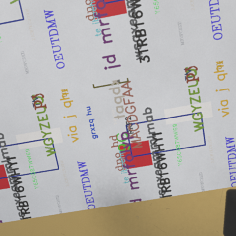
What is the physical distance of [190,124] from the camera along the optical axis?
0.677 feet

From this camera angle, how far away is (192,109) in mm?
204

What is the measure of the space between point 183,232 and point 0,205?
0.381 feet

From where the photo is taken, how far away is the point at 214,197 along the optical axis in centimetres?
21.7

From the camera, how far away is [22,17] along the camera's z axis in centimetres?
19.5

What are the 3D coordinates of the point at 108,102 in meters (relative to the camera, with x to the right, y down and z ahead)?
(-0.006, -0.009, 0.205)

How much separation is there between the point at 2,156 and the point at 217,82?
0.134 meters

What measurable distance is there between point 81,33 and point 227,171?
118 mm

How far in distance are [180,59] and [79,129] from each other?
0.233 ft

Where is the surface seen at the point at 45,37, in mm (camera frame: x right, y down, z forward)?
(-40, -45, 197)

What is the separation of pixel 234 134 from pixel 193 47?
0.057 metres

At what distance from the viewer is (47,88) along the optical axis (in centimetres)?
20.4

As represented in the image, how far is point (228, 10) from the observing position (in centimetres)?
19.1

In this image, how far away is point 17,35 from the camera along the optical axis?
19.7cm

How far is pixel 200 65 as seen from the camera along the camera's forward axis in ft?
0.651

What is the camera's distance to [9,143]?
0.696 ft

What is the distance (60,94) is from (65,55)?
0.022 metres

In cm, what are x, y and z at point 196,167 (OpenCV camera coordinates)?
(4.7, 3.0, 21.3)
